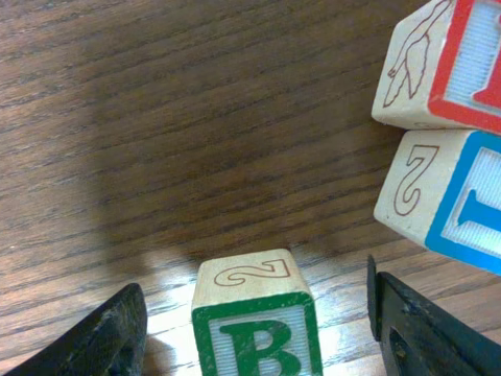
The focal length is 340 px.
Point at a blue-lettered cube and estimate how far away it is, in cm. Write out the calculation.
Location: (475, 197)
Edges: (452, 257), (498, 137)
Span in pixels = √((498 − 452)² + (257 − 137)²) = 129 px
Actual span ≈ 3.0 cm
Distance from the camera = focal length × actual span ÷ span in pixels = 340 × 3.0 ÷ 129 = 7.9 cm
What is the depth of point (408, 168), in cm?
9.7
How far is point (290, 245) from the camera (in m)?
0.11
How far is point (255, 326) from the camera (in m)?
0.08
